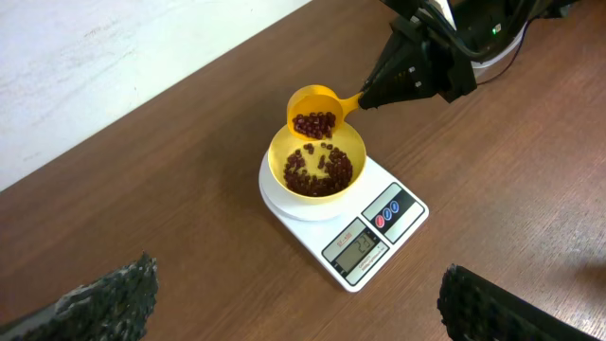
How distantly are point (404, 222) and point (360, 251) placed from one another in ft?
0.234

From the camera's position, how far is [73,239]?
43.4 centimetres

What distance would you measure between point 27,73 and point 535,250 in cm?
70.8

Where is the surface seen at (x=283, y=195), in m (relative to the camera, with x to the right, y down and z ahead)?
(-0.026, 0.031, 0.398)

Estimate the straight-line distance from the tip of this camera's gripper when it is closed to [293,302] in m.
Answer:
0.304

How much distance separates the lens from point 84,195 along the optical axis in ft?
1.537

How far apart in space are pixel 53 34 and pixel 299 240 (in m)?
0.427

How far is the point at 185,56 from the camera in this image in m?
0.558

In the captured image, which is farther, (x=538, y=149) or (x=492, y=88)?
(x=492, y=88)

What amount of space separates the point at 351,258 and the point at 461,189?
0.624ft

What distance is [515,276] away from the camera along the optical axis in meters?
0.371

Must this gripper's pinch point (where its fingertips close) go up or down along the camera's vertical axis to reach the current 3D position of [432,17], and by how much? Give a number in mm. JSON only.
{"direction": "up", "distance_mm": 173}

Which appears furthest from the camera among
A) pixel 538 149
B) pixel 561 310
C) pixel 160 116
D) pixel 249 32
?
pixel 249 32

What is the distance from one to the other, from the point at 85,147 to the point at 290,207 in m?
0.382

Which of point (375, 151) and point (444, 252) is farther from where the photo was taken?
point (375, 151)

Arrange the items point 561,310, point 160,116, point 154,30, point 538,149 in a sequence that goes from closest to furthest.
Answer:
point 561,310
point 538,149
point 154,30
point 160,116

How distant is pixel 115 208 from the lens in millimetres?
454

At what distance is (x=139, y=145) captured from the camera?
510mm

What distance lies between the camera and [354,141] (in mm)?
395

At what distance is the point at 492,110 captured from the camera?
1.632 feet

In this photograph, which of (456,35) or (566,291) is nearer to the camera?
(456,35)

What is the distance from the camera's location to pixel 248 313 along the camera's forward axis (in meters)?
0.370

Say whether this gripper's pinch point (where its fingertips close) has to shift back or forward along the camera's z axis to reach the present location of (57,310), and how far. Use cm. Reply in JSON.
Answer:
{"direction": "back", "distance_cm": 3.3}

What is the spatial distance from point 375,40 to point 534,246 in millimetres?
442

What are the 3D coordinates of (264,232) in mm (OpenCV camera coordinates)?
(-54, 84, 420)

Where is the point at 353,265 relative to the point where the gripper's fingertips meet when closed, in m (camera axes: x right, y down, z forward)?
(0.061, 0.081, 0.277)

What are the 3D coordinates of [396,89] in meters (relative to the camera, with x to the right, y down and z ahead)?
(0.098, -0.087, 0.325)
